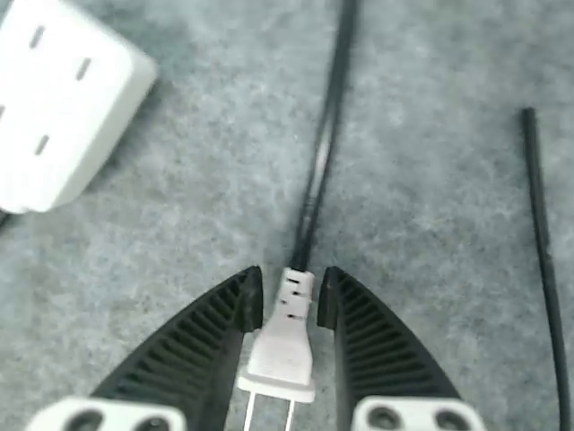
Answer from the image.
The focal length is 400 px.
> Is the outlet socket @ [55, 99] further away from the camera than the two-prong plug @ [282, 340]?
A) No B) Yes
A
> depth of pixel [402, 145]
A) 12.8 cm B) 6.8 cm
A
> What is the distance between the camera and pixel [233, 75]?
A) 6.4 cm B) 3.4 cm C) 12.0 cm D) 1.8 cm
C
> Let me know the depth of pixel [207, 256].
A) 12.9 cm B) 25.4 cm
A
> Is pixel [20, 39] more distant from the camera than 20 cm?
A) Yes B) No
B
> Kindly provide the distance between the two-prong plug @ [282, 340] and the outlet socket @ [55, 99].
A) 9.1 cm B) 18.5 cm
A
